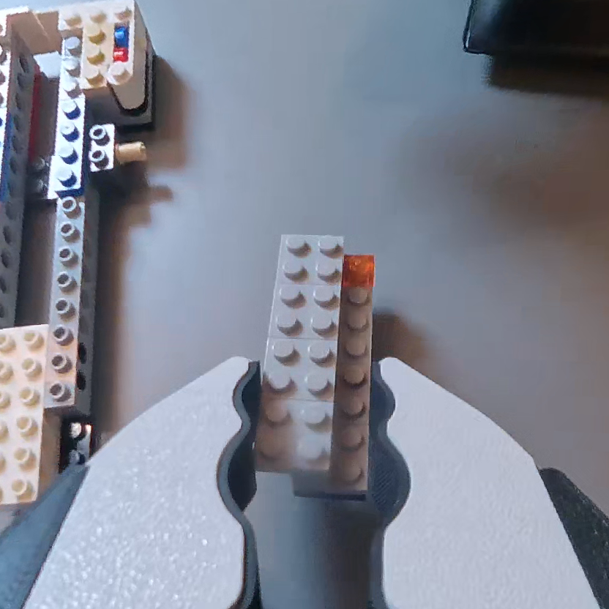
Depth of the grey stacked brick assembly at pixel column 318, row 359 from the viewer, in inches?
The depth is 5.1 in.
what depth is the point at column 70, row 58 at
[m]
Looks like 0.199 m.
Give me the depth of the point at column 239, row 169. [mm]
Close to 196 mm.
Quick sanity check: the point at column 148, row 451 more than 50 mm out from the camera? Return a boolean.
true
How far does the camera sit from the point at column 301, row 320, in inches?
Around 5.5 in.
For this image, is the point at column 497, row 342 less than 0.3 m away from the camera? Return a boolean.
true
